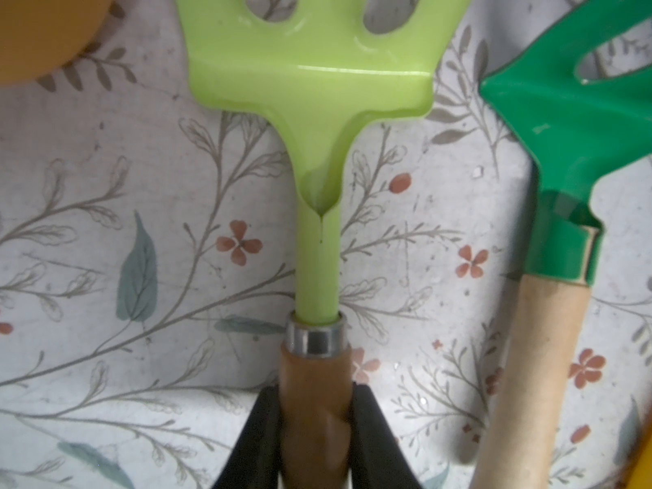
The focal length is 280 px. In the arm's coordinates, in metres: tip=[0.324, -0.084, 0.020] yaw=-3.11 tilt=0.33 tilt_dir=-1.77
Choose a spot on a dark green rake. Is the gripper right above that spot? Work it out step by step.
Dark green rake: at (564, 119)
Where the gripper would land: (311, 399)
Error right in the image ≈ 0.082 m
Error up in the image ≈ 0.087 m
Image right, in the arm's axes = (cos(yaw), sin(yaw)) = (cos(-3.11), sin(-3.11)) = (-1.000, -0.032)
Image up, in the arm's axes = (-sin(yaw), cos(yaw)) = (0.032, -1.000)
Move = error right × image right + error up × image up = 0.082 × (-1.000, -0.032) + 0.087 × (0.032, -1.000) = (-0.079, -0.090) m
New position = tip + move = (0.324, -0.084) + (-0.079, -0.090) = (0.245, -0.174) m
Distance to move = √((-0.079)² + (-0.090)²) = 0.120 m
Lined up (within 0.02 m)? 0.120 ≥ 0.02, so no
